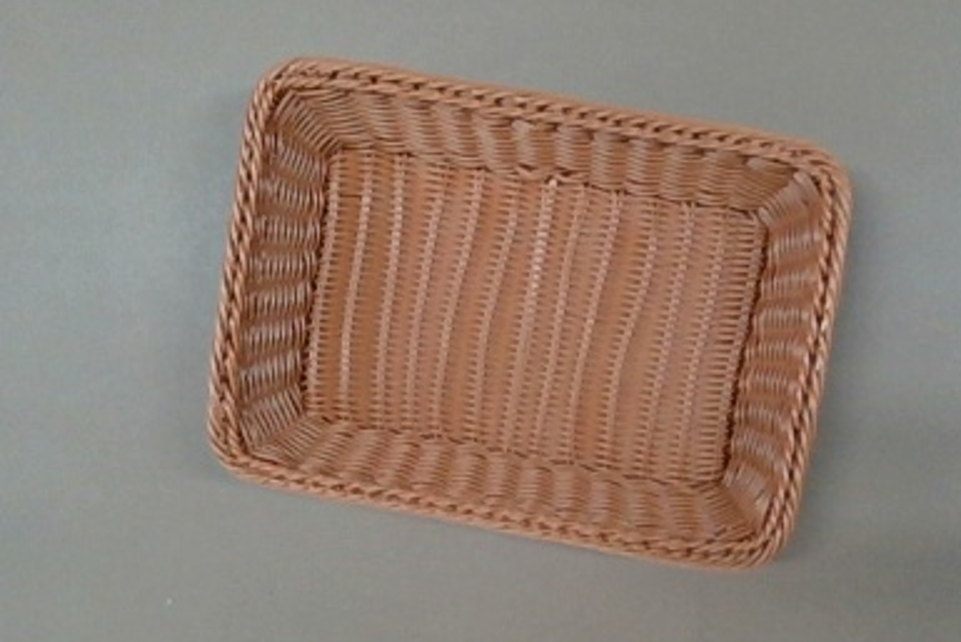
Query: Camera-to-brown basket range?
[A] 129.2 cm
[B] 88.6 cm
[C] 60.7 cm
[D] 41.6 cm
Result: C
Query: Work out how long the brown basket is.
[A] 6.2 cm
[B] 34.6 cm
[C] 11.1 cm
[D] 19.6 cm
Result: B
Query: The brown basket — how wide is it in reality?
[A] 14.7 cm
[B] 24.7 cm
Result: B
